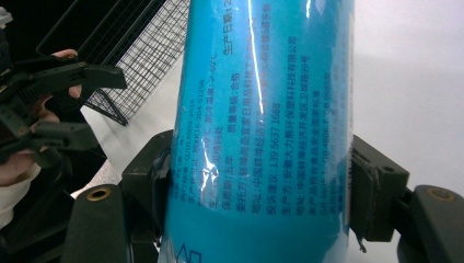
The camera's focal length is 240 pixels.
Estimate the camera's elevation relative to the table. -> 18.8cm
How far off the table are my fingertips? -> 9.5cm
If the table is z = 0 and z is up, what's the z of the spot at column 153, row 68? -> 0.0cm
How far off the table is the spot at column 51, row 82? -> 12.2cm
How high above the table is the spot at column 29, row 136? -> 12.7cm
